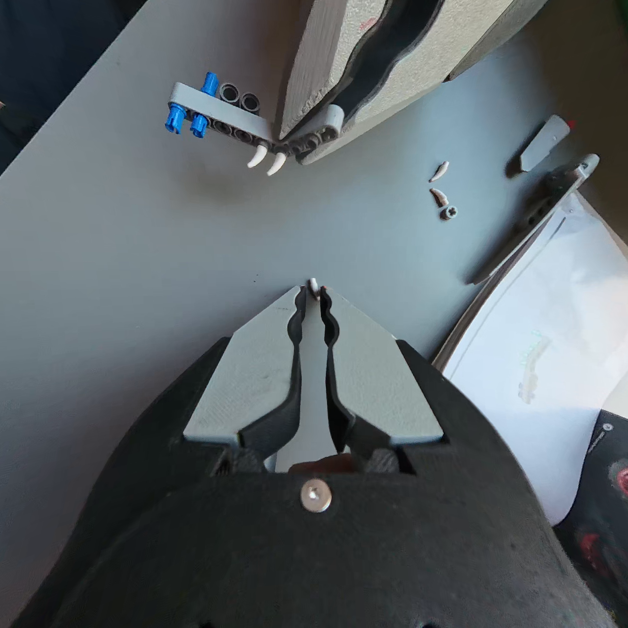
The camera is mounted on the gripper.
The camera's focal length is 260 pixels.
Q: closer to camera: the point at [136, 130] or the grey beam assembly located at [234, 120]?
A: the grey beam assembly located at [234, 120]
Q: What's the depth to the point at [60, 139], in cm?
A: 13.0 centimetres
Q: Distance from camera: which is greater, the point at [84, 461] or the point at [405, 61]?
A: the point at [84, 461]
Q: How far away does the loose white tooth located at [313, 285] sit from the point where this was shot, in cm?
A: 15.3 centimetres
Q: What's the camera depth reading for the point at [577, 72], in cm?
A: 16.2 centimetres
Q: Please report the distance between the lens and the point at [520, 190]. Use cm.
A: 16.6 centimetres
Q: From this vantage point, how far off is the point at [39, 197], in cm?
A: 13.2 centimetres
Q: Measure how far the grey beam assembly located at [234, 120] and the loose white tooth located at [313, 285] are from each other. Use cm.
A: 8.3 centimetres
